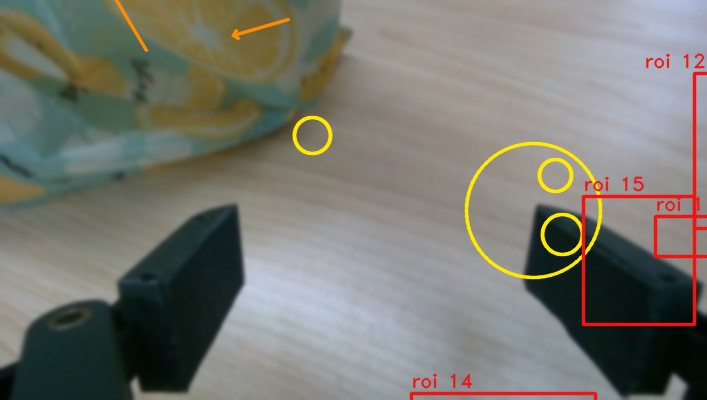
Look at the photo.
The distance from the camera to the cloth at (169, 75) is 5 in.
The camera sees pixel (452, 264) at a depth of 6 in.
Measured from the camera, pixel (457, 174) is 6 in away.
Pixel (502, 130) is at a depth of 7 in.
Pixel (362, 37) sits 8 in from the camera.
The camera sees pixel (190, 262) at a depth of 3 in.
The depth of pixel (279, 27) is 5 in.
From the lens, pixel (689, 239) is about 6 in away.
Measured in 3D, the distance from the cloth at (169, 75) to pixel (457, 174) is 5 in.
